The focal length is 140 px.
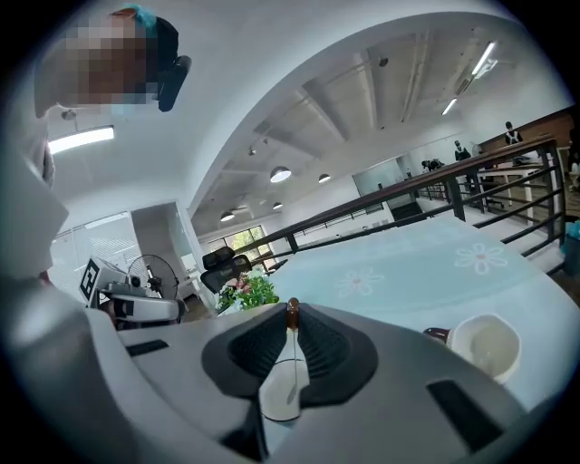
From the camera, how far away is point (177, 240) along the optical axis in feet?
8.474

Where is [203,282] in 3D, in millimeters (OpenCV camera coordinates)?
(-822, 456, 1107)

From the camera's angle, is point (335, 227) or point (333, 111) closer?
point (333, 111)

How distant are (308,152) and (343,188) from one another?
238.6cm

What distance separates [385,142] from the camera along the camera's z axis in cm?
468.2

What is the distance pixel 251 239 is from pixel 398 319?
22.242 feet

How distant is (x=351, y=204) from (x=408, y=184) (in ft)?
1.283

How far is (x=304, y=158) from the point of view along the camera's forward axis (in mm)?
5414

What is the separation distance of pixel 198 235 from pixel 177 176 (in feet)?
9.996

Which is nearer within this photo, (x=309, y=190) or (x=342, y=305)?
(x=342, y=305)

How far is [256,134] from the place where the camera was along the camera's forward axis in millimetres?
3137

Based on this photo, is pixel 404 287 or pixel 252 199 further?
pixel 252 199

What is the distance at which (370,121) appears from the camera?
164.58 inches

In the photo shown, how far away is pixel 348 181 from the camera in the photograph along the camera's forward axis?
19.777 ft

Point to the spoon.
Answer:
(291, 315)

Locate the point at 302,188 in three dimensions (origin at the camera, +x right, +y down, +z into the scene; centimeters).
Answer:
(55.1, -238.3, 695.2)

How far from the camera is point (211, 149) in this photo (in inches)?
59.51

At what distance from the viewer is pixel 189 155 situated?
189.6cm
